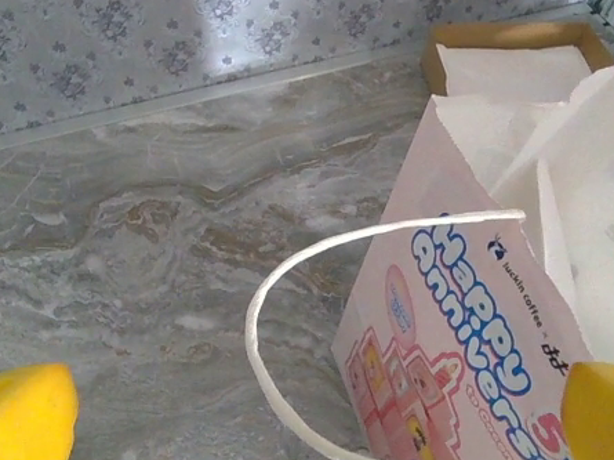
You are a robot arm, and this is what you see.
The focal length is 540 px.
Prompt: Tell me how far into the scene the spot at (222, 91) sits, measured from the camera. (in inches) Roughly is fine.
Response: 25

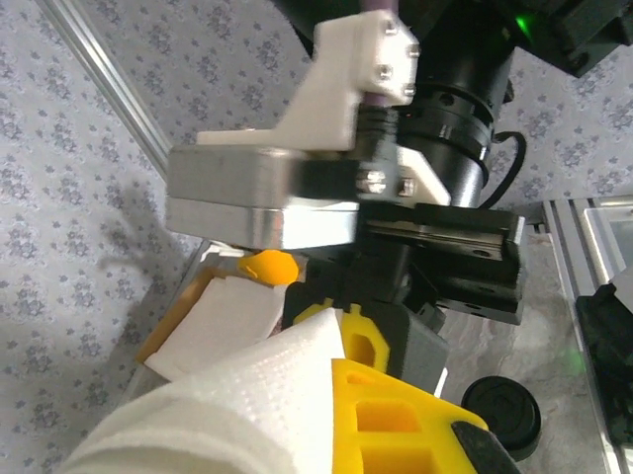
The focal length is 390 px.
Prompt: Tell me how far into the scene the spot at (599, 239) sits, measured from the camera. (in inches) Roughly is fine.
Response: 25

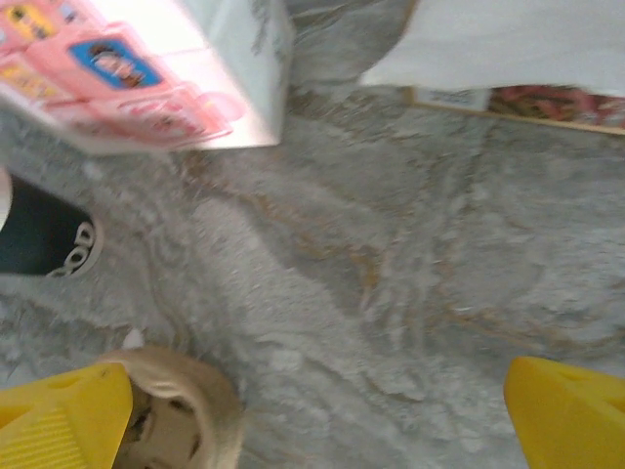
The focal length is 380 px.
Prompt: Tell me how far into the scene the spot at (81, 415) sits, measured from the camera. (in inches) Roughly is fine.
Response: 3

